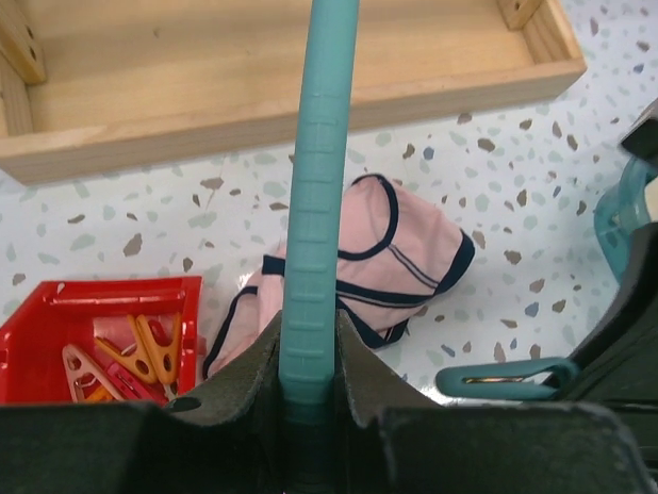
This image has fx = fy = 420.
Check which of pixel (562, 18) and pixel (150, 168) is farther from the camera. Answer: pixel (562, 18)
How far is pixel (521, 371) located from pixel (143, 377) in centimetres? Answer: about 27.6 cm
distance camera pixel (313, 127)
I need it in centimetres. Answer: about 8.5 cm
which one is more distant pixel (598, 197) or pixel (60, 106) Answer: pixel (598, 197)
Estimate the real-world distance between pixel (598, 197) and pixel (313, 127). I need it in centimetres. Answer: about 49.1 cm
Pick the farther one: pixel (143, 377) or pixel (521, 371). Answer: pixel (143, 377)
